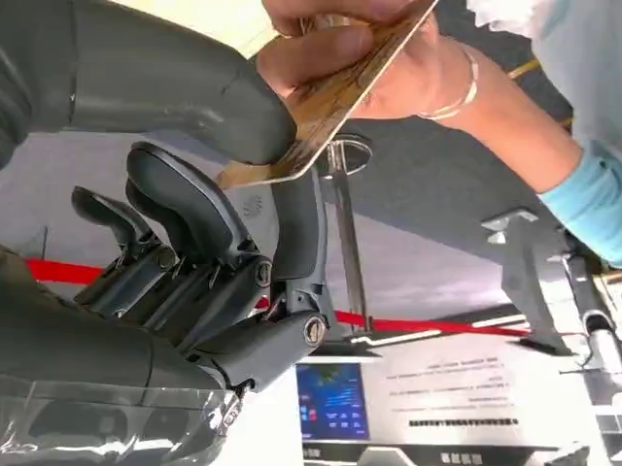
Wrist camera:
**If you stretched a string from pixel <512, 277> straight to pixel <258, 39>, how long would it be? Answer in m.**
I'd say 3.00 metres.

**Need depth of pixel <478, 364> from the camera. Answer in m.**
I'd estimate 6.92 metres.

**How far does pixel <512, 277> lie from the point of view of this shot? Answer in m.**
3.03 metres.

**Pixel <272, 413> is how far from the camera? Answer in m.**
It's 3.45 metres away.

**Where along the depth axis is pixel <243, 206>, counting from the camera? Answer in m.**
1.48 metres.

**What distance is pixel <258, 39> from the camera at? Answer in m.**
0.47 metres.

**Camera distance of pixel <444, 354>? Answer in m.**
The camera is 7.29 metres from pixel <444, 354>.

